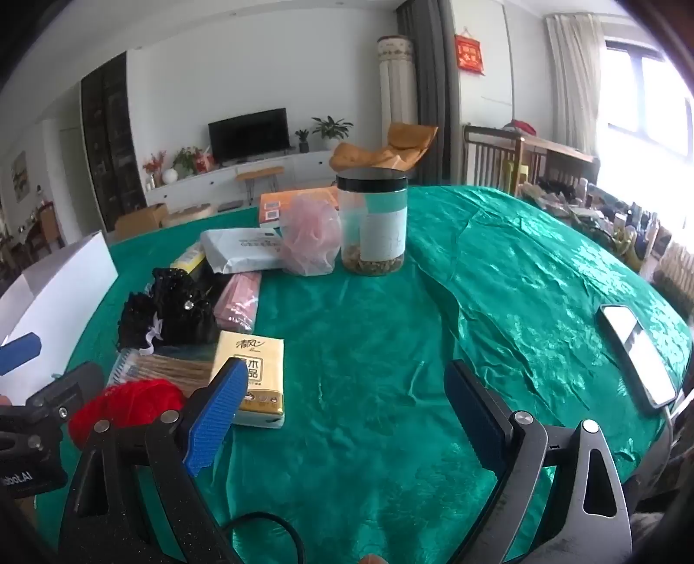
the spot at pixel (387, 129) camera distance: 252.8 cm
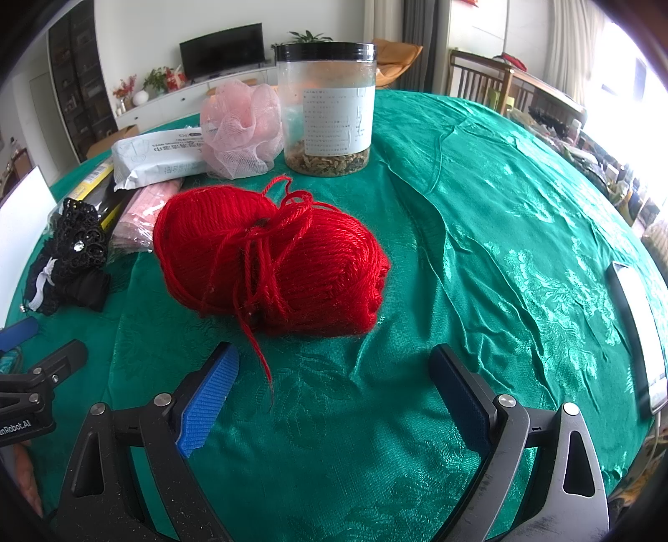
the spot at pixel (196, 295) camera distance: 9.4 cm
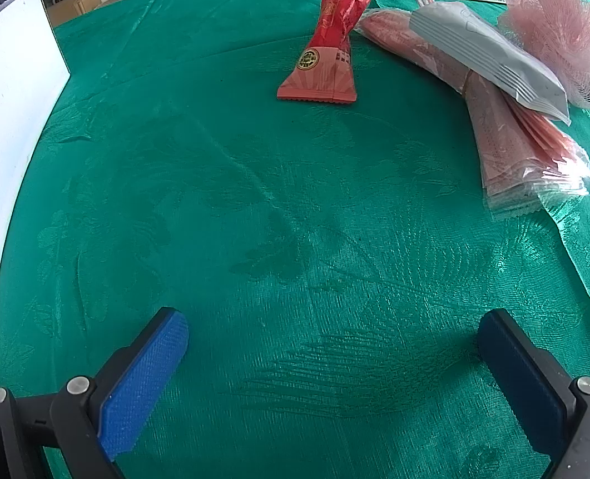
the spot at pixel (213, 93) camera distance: 19.5 cm
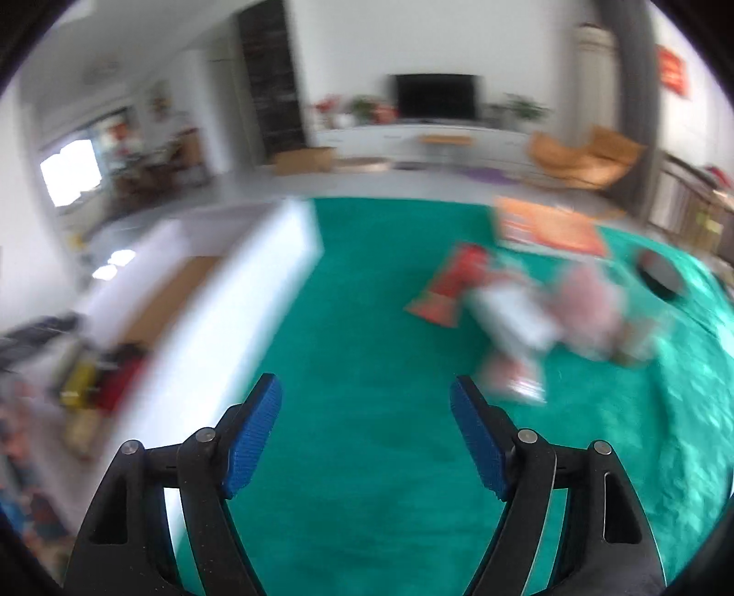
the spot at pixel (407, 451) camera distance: 22.0 cm
